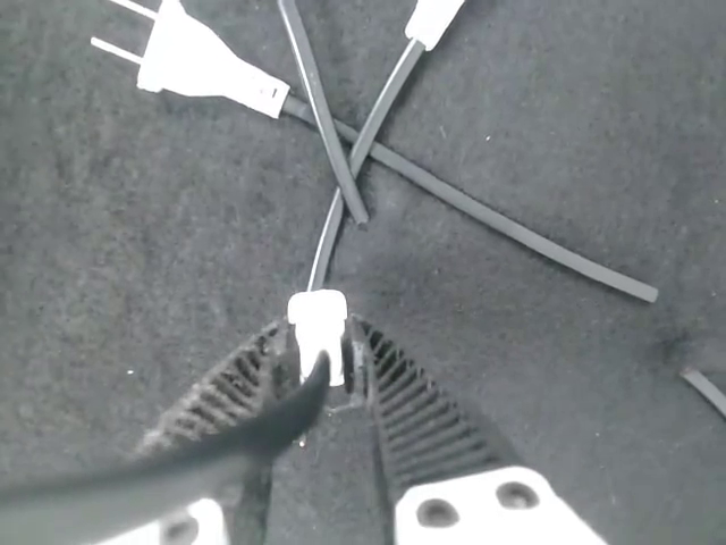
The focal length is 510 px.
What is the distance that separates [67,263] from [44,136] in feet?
0.12

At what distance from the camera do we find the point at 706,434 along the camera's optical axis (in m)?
0.17

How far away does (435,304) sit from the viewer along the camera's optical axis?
163 millimetres

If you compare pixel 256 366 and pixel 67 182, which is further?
pixel 67 182

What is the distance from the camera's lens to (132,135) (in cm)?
15.1

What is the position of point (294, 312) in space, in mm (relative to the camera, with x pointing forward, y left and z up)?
(128, 15, -12)

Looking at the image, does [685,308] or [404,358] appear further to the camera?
[685,308]

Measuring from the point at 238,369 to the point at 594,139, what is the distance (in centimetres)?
12.3

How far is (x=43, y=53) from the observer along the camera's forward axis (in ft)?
0.48

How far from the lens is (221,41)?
14.7 cm

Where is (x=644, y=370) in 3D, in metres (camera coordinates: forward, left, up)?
(0.169, -0.094, -0.034)

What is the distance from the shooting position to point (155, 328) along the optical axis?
0.527ft

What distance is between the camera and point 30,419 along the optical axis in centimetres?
16.4

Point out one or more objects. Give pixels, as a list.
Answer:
- cord (334, 234)

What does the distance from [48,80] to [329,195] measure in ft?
0.28

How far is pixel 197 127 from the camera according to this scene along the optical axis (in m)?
0.15

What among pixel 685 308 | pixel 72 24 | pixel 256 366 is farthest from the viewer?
pixel 685 308

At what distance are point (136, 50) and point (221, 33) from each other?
0.03 metres
